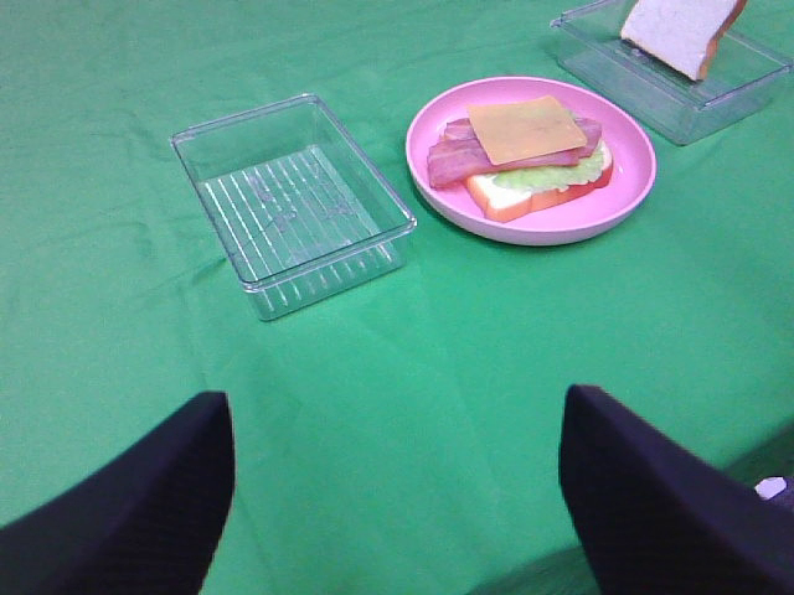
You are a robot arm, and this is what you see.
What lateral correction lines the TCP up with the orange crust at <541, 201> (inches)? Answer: 5.0 inches right
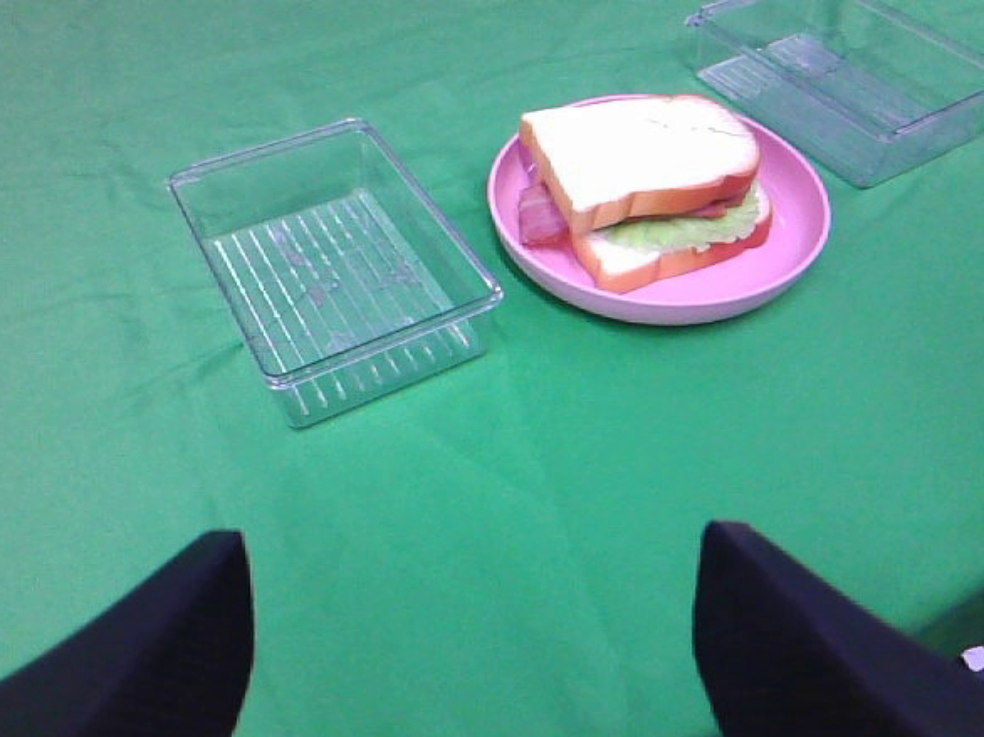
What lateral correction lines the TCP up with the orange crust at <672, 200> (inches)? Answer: 4.9 inches right
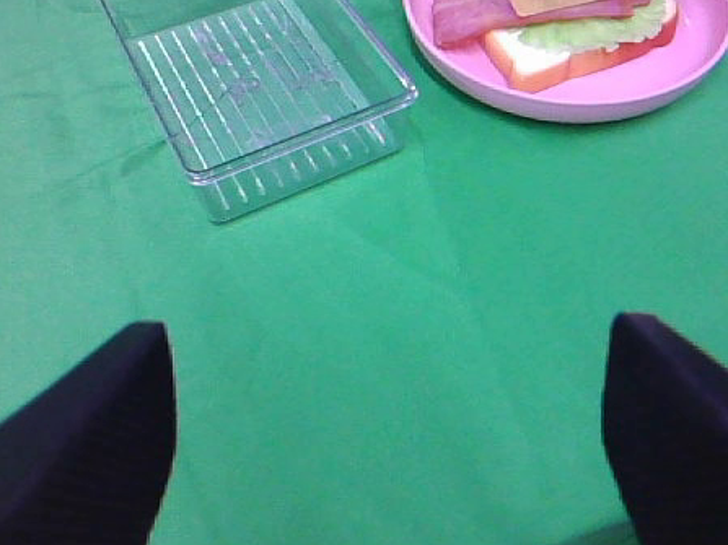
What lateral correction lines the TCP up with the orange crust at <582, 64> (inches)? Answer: 5.0 inches right
